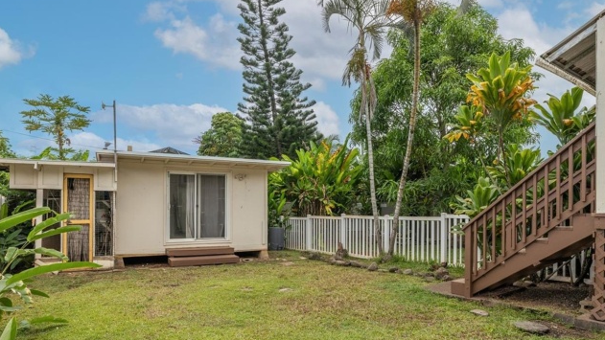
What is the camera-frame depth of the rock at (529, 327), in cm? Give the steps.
Edges: (513, 323), (550, 330)
Actual size parallel to the image plane ~ 38.1 cm
Size in the image = sqrt((550 - 513)**2 + (330 - 323)**2) = 38 px
Focal length ~ 400 px
Distance from the camera = focal length * actual size / size in the image = 400 * 38.1 / 38 = 401.1 cm
